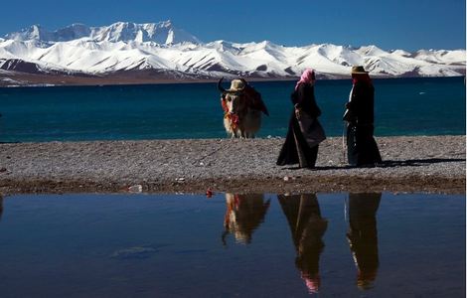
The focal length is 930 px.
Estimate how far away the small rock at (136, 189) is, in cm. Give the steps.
Edges: (128, 188), (142, 188)
Physical span ≈ 14.8 cm
Span in pixels = 142 − 128 = 14 px
Distance = focal length × physical span ÷ span in pixels = 930 × 14.8 ÷ 14 = 983.1 cm
